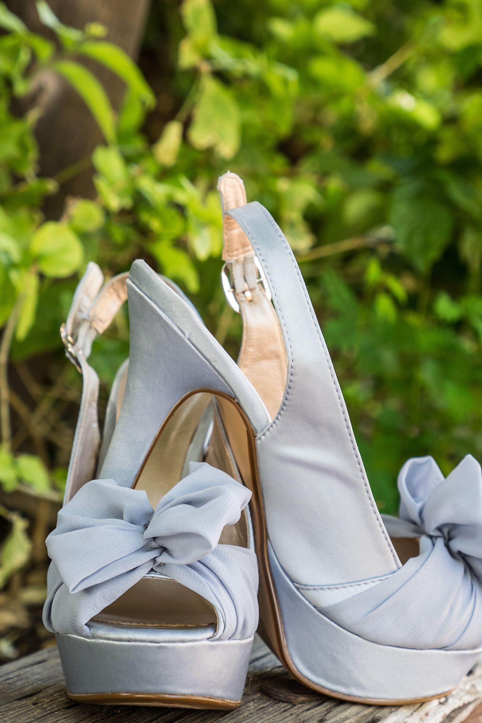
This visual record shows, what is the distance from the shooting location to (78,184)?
3.35ft

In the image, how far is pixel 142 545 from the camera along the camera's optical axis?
38 cm

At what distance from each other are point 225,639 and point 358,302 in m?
0.94

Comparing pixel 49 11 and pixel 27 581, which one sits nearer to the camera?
pixel 49 11

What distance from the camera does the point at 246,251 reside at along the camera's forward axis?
0.47 m

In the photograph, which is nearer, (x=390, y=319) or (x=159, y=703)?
(x=159, y=703)

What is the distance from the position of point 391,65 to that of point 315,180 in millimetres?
315

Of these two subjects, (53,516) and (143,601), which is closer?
(143,601)

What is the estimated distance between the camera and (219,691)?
0.39 meters

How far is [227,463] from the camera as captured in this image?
483mm

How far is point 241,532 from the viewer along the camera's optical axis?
0.46 meters

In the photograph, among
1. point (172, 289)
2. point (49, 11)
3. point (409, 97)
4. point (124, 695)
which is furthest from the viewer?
point (409, 97)

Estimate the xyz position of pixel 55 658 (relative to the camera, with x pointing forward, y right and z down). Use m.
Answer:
(0.54, -0.15, 0.24)

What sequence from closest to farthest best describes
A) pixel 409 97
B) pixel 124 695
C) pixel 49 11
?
pixel 124 695 → pixel 49 11 → pixel 409 97

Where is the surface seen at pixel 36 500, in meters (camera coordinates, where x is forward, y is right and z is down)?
(1.04, -0.32, 0.22)

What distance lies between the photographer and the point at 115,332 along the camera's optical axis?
39.1 inches

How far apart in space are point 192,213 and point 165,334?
0.37 meters

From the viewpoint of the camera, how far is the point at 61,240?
0.70 metres

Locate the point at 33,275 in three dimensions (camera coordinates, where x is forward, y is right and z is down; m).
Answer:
(0.72, -0.23, -0.10)

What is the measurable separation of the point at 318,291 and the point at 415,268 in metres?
0.20

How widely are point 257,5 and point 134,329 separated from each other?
1569 mm

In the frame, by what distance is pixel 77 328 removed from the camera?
1.61 ft

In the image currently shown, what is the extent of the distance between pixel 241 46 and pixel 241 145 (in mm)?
171
